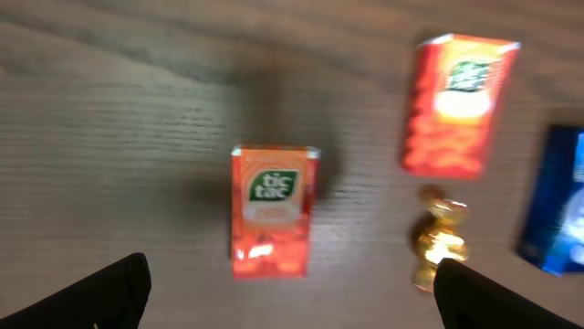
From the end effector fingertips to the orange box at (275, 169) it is 2 inches.
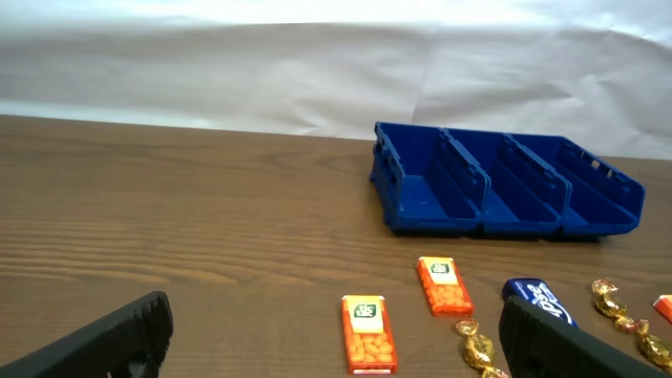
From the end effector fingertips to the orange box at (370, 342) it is 8 inches.
